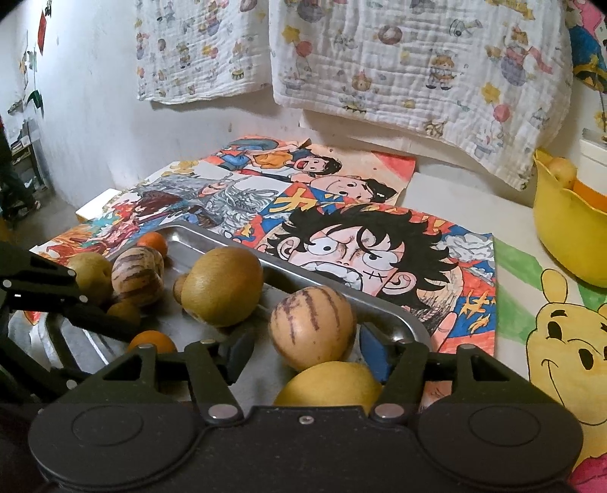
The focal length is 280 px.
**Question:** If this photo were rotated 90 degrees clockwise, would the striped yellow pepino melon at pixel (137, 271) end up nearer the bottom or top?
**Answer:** top

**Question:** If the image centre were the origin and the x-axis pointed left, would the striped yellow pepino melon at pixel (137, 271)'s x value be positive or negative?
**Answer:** positive

